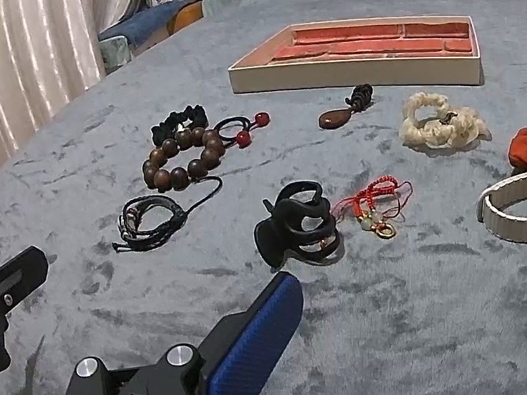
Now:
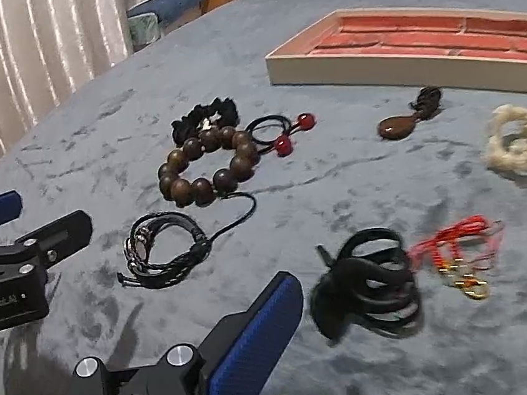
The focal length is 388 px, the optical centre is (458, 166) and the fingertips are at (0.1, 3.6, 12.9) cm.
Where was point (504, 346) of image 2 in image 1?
[404, 270]
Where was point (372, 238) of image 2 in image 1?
[303, 189]
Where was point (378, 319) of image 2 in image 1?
[307, 251]
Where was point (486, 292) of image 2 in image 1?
[393, 233]
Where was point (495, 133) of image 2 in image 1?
[409, 115]
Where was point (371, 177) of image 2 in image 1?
[311, 157]
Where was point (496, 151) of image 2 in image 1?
[409, 129]
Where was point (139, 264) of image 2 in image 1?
[130, 233]
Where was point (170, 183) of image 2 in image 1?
[153, 174]
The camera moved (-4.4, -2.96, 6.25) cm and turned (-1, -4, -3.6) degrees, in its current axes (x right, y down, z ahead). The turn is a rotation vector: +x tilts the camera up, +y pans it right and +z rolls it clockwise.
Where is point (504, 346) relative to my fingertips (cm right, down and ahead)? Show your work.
Same point in image 1: (404, 270)
Lens distortion: too large to triangulate
Estimated depth ≈ 17.4 cm
Right of the camera ≈ 2.3 cm
Down from the camera ≈ 8.8 cm
Offset = (right, down, depth) − fingertips = (2.3, 8.8, 17.4) − (0.1, 3.6, 12.9) = (2.2, 5.2, 4.5) cm
Between the fingers? no
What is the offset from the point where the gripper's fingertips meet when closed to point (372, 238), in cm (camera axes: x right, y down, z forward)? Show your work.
Same point in image 1: (303, 189)
Lens distortion: small
Corrected for the turn = (303, 189) rotated by (1, 4, 3.6) degrees = (333, 173)
Disparity in y = 173 − 238 = -65 px
Pixels from centre = 173 − 166 = 7 px
Depth = (focal length × move down − pixels from centre × move ahead) ÷ disparity = (388 × (-2.96) − 7 × 6.25) ÷ (-65) = (-1148.48 − 43.75) ÷ (-65) = -1192.23 ÷ (-65) = 18.3 cm
Right of the camera ≈ -4.2 cm
Down from the camera ≈ 3.5 cm
Offset = (right, down, depth) − fingertips = (-4.2, 3.5, 18.3) − (0.1, 3.6, 12.9) = (-4.3, -0.1, 5.4) cm
Between the fingers? no
